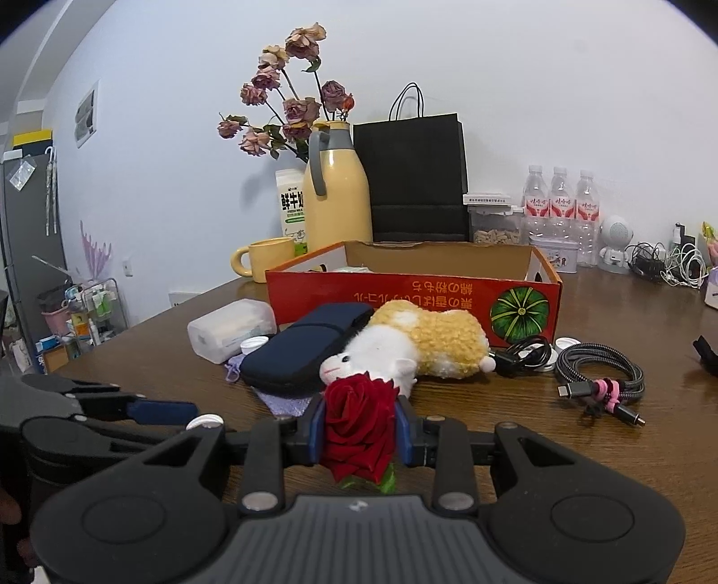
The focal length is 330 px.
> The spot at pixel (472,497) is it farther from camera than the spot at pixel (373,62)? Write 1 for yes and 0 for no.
0
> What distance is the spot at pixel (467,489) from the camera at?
60 mm
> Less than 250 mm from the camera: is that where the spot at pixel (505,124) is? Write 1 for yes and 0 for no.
0
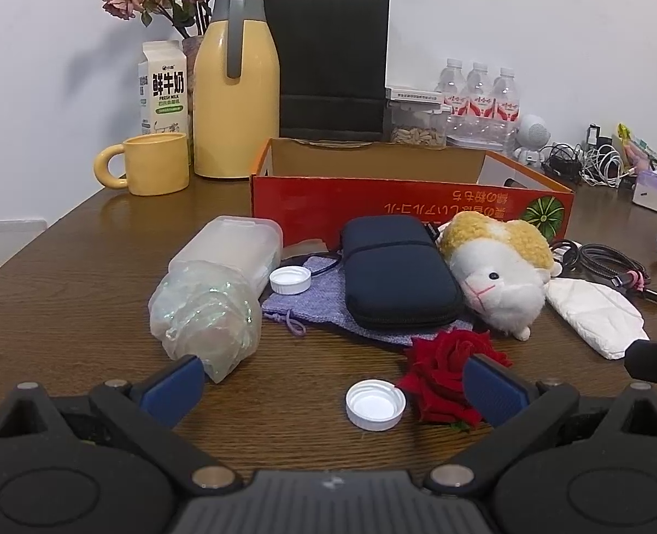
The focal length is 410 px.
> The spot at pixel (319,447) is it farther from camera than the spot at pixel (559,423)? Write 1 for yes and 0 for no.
1
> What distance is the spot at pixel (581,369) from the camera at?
228 mm
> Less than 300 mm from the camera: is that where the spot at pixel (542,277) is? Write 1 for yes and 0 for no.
1
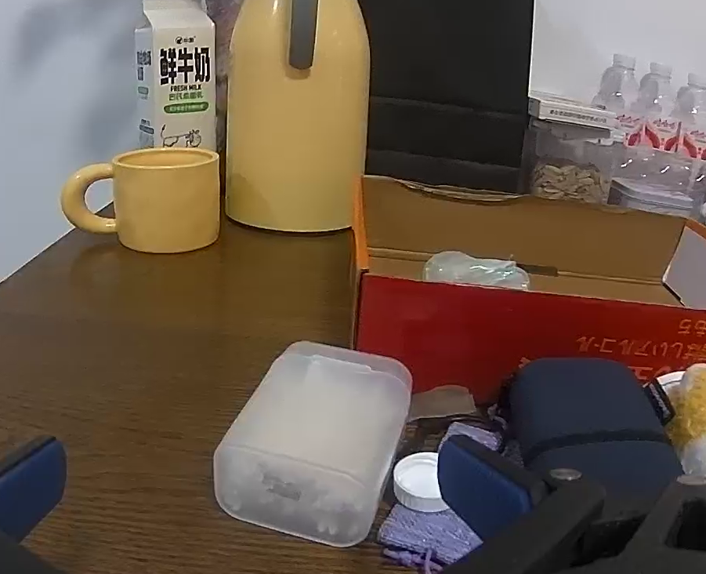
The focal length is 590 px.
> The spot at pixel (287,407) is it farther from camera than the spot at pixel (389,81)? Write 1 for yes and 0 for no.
0
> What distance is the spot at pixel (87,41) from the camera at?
718 mm
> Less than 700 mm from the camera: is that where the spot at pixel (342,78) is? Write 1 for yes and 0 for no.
1
